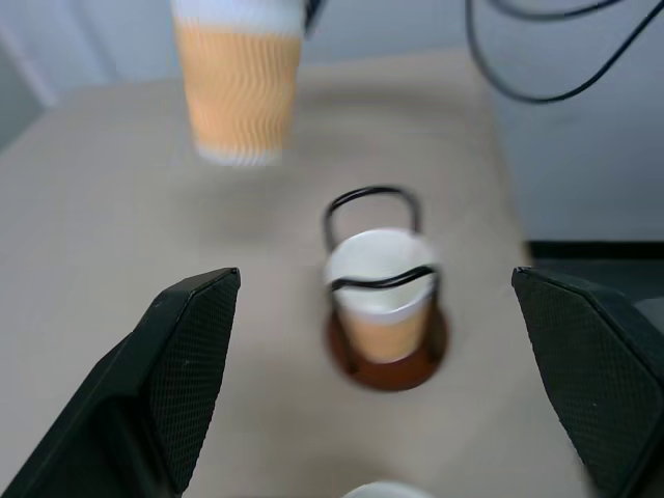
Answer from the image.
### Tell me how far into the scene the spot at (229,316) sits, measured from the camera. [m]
Close to 0.096m.

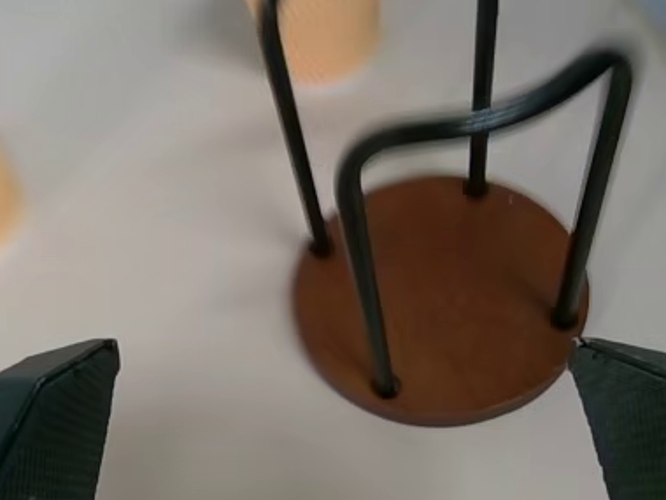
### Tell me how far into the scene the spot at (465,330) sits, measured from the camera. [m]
Close to 0.246m.

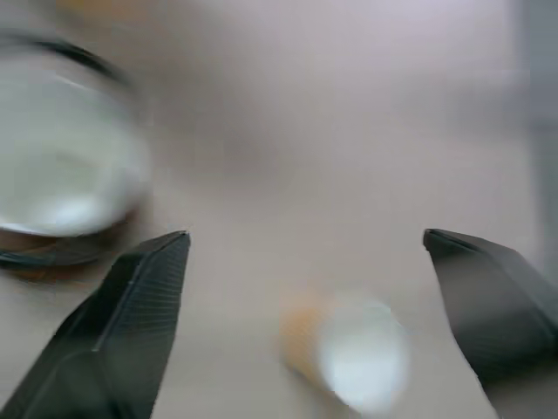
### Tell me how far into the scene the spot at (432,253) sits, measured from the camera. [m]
Close to 0.098m.

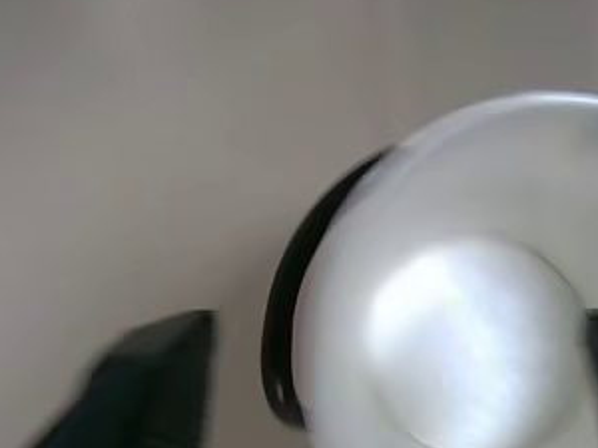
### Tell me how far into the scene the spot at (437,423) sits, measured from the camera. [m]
Close to 0.190m.

